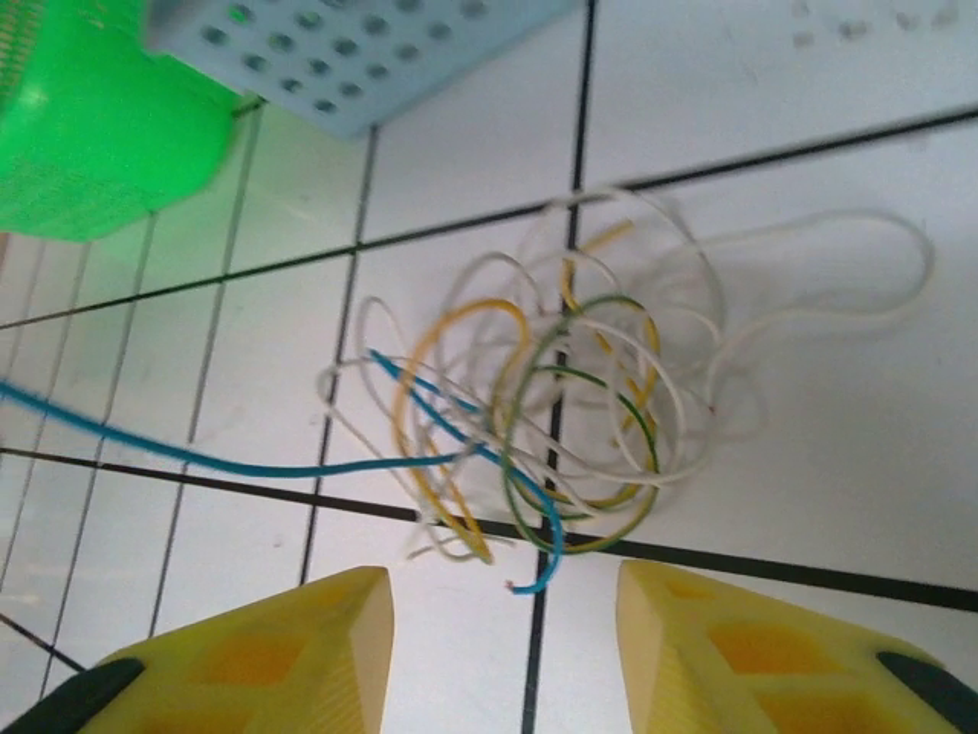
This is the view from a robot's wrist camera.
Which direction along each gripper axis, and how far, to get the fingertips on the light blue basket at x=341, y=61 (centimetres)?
5.5 to the left, 7.6 up, 17.3 forward
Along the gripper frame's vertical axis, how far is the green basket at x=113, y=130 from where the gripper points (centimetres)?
5.0 up
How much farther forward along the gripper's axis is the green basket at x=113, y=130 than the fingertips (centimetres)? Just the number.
22.5
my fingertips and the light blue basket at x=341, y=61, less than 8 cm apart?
No.
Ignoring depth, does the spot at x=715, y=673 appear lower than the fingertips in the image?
Yes.
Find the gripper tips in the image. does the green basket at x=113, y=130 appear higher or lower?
Higher.
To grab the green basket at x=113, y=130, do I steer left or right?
left
